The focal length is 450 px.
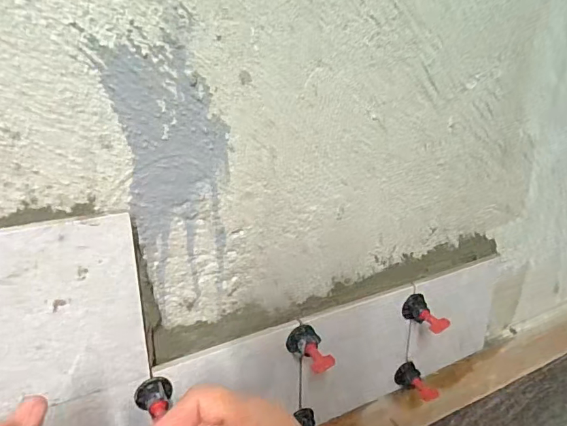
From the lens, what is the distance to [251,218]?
40.4 centimetres

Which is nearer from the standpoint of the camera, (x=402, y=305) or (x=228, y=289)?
(x=228, y=289)

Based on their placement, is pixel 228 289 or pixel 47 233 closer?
pixel 47 233

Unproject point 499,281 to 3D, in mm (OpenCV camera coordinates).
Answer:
(301, 95, 623)

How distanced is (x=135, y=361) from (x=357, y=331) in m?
0.238

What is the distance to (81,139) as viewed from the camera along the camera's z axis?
1.029ft

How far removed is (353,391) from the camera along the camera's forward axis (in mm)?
522

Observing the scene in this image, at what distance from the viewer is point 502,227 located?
0.592m

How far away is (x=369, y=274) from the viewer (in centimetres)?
50.0

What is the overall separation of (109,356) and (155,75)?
0.722ft

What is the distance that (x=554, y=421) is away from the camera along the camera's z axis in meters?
0.928

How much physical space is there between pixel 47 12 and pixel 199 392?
0.253 metres

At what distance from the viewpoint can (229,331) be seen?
17.02 inches

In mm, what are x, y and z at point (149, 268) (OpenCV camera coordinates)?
(-112, 46, 371)

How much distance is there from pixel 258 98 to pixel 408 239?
0.252 meters

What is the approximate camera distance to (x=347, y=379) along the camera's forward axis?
0.510 metres

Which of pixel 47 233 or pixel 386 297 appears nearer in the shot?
pixel 47 233

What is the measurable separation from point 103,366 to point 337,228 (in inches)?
9.67

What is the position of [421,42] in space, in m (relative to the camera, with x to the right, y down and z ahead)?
(0.131, -0.162, 0.425)

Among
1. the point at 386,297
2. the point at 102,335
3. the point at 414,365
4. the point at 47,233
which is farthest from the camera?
the point at 414,365

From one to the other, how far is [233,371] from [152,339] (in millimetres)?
84

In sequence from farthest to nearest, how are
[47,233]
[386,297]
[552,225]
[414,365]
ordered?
[552,225] > [414,365] > [386,297] > [47,233]

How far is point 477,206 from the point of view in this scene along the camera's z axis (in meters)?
0.554
